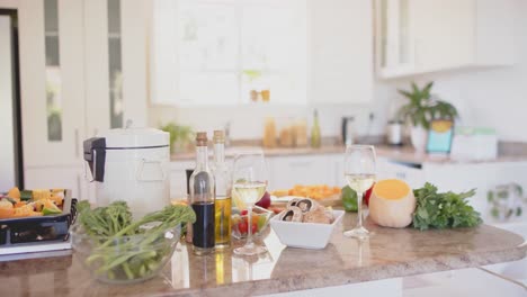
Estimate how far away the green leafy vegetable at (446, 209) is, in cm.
136.5
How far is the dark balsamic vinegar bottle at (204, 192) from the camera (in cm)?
116.3
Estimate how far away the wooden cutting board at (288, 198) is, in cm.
177.6
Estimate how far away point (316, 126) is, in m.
4.434
